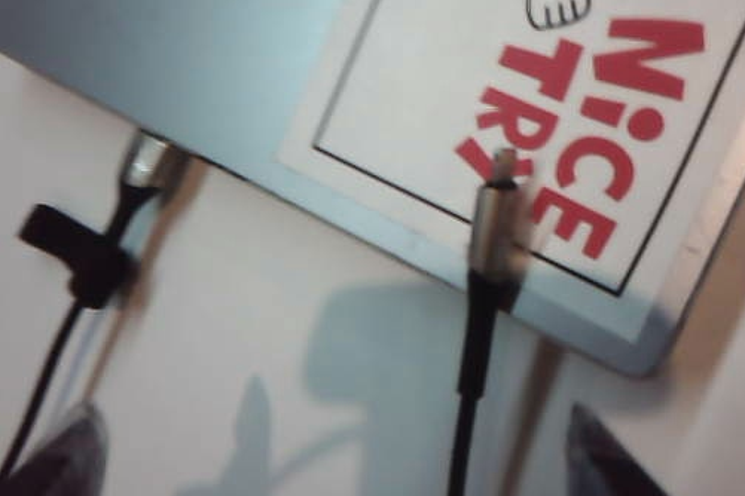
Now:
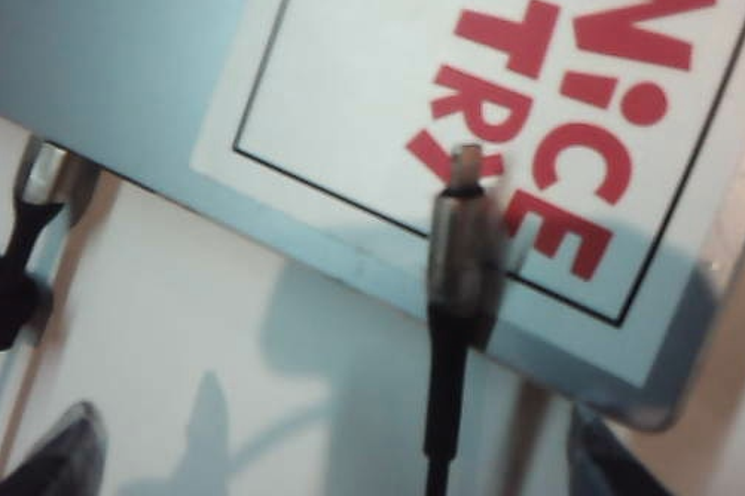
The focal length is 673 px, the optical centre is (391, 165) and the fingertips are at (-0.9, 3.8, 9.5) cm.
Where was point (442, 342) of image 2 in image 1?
[477, 302]
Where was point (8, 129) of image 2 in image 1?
[115, 125]
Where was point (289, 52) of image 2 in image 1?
[363, 73]
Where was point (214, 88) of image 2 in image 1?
[301, 98]
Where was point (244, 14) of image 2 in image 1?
[328, 41]
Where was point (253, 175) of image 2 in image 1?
[329, 169]
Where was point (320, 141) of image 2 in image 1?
[386, 144]
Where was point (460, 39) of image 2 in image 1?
[502, 68]
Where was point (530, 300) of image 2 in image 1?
[549, 274]
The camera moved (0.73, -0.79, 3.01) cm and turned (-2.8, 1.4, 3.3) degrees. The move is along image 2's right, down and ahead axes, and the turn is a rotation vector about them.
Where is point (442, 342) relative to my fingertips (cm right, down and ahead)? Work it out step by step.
Match in image 1: (477, 302)
Lens distortion: small
Corrected for the turn = (477, 302) rotated by (2.8, -1.4, -3.3) degrees = (466, 263)
Disparity in y = 263 - 342 = -79 px
Pixels from centre = 263 - 165 = 98 px
Depth = (focal length * move down - pixels from centre * move ahead) / disparity = (673 * (-0.79) - 98 * 3.01) / (-79) = (-531.67 - 294.98) / (-79) = -826.65 / (-79) = 10.5 cm
Right of the camera = (x - centre x) * depth / focal length = (442 - 391) * 10.5 / 673 = 0.8 cm
Down from the camera = (y - centre y) * depth / focal length = (342 - 165) * 10.5 / 673 = 2.8 cm
From the fingertips = (right, down, depth) - fingertips = (0.8, 2.8, 10.5) - (-0.9, 3.8, 9.5) = (1.7, -1.0, 1.0) cm
Between the fingers? maybe
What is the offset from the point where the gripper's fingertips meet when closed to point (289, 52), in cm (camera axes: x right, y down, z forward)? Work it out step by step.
Match in image 1: (363, 73)
Lens distortion: small
Corrected for the turn = (363, 73) rotated by (2.8, -1.4, -3.3) degrees = (340, 41)
Disparity in x = 340 - 289 = 51 px
Pixels from centre = 340 - 391 = -51 px
Depth = (focal length * move right - pixels from centre * move ahead) / disparity = (673 * 0.73 - (-51) * 3.01) / 51 = (491.29 - (-153.51)) / 51 = 644.8 / 51 = 12.6 cm
Right of the camera = (x - centre x) * depth / focal length = (289 - 391) * 12.6 / 673 = -1.9 cm
Down from the camera = (y - centre y) * depth / focal length = (52 - 165) * 12.6 / 673 = -2.1 cm
From the fingertips = (right, down, depth) - fingertips = (-1.9, -2.1, 12.6) - (-0.9, 3.8, 9.5) = (-1.0, -5.9, 3.1) cm
Between the fingers? no
